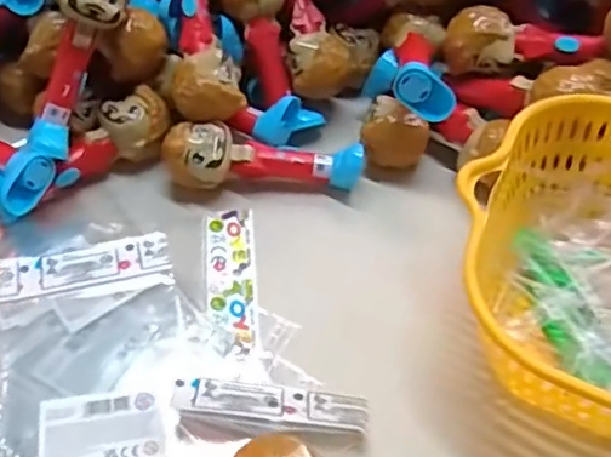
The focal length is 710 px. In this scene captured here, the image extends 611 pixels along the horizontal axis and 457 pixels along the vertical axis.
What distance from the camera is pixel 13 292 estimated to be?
0.401 m

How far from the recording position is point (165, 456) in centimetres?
34.9

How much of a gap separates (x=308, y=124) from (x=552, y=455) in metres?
0.255

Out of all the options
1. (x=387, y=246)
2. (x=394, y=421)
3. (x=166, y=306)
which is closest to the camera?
(x=394, y=421)

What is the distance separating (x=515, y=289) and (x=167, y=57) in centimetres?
26.9

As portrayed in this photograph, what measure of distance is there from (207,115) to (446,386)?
216 millimetres

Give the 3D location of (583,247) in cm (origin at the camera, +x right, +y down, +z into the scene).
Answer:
(16.2, 1.1, 41.8)

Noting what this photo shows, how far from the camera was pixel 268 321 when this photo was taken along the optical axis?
0.400 metres

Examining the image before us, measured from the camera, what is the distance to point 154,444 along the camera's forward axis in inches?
13.82

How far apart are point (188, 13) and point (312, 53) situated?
8.6 cm

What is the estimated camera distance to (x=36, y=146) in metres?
0.425

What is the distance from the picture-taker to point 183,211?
45.4 centimetres

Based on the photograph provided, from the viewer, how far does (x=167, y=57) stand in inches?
18.72

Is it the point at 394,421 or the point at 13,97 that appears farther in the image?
the point at 13,97

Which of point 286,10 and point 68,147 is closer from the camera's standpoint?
point 68,147

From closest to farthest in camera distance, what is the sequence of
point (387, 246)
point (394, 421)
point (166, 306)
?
point (394, 421) → point (166, 306) → point (387, 246)

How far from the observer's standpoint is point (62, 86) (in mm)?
434

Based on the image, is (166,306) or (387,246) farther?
(387,246)

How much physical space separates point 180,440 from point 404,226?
198mm

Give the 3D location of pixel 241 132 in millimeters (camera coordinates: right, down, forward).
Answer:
(-42, -64, 468)

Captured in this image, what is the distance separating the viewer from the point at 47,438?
0.347 metres

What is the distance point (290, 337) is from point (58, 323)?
0.128 m

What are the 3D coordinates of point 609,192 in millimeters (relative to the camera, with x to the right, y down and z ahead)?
(186, -22, 440)
